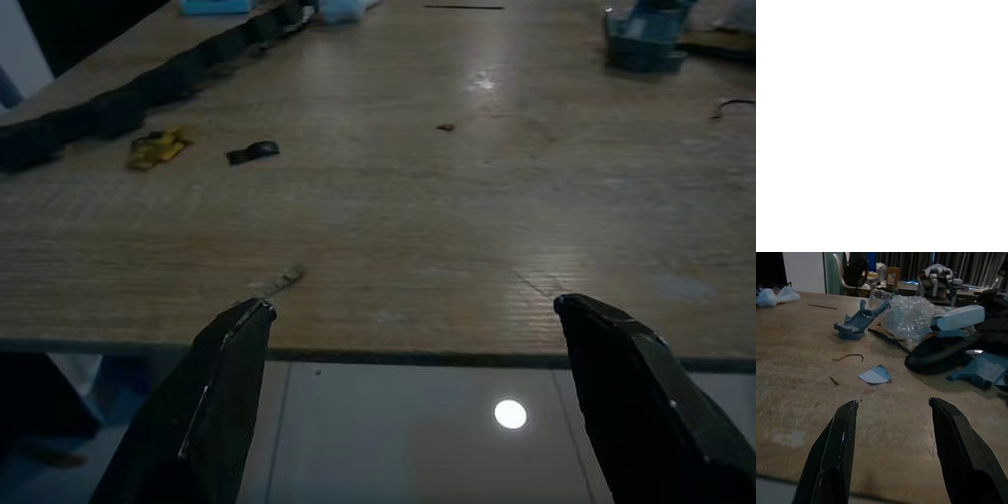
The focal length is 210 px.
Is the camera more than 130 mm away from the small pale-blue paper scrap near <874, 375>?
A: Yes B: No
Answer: A
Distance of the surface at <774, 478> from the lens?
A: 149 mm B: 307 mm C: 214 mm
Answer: A
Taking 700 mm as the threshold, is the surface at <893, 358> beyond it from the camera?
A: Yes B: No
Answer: B
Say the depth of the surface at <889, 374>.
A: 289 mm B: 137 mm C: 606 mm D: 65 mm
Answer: A
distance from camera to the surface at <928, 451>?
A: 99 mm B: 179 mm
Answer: B
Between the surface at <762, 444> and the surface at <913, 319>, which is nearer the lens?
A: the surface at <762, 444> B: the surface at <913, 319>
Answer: A
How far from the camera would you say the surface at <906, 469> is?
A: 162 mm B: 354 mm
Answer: A
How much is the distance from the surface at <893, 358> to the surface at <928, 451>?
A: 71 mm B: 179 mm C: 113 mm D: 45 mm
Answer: B
